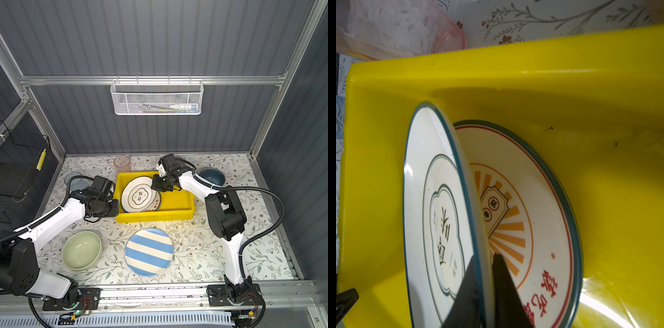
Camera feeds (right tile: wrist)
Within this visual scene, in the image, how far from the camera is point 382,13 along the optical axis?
0.407ft

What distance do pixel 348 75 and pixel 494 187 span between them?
161mm

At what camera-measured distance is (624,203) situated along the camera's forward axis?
134mm

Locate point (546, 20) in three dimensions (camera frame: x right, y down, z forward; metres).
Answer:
(0.040, -0.116, 0.160)

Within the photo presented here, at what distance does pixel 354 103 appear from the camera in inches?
6.21

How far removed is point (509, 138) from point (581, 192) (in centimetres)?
6.8

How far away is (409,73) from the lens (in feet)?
0.355

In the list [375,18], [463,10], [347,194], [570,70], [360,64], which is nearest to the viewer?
[570,70]

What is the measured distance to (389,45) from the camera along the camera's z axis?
0.145 meters

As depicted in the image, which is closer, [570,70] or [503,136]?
[570,70]

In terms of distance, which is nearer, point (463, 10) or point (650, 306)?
point (650, 306)

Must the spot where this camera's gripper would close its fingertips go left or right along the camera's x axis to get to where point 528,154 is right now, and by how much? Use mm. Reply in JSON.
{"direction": "right", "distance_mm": 28}

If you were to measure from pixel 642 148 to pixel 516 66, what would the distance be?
0.347 ft

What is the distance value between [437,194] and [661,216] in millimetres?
161

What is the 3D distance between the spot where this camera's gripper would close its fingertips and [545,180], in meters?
0.066

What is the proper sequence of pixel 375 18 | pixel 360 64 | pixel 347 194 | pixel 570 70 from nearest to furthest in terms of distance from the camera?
pixel 570 70 < pixel 375 18 < pixel 360 64 < pixel 347 194

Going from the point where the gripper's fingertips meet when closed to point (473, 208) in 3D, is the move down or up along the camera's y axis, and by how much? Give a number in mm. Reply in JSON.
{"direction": "up", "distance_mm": 32}

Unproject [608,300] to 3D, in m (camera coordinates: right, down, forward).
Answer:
(0.078, 0.093, 0.142)

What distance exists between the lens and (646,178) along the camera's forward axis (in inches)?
5.00

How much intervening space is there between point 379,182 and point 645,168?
9.34 inches

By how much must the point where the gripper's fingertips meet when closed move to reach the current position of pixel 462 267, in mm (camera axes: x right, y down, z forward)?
(-21, 25, 45)

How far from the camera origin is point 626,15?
13.2 centimetres

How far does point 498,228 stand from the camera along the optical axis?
0.173 m

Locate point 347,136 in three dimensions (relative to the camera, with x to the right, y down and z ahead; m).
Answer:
(-0.143, -0.025, 0.163)

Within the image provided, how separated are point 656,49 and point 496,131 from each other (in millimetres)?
109

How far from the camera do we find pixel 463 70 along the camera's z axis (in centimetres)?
8.5
